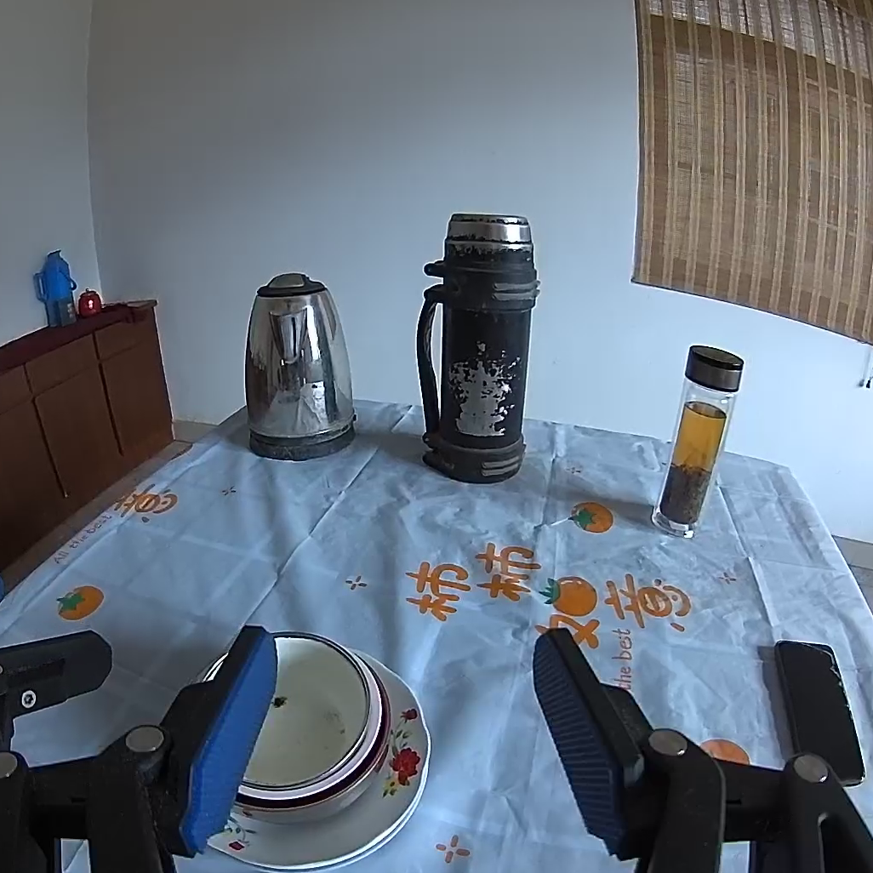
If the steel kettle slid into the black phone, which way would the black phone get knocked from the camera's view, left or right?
right
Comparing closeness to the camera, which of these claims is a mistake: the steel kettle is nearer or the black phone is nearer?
the steel kettle is nearer
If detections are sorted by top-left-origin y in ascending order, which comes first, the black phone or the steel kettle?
the steel kettle
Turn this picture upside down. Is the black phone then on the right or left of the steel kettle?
left
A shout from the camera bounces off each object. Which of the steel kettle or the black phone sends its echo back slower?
the steel kettle
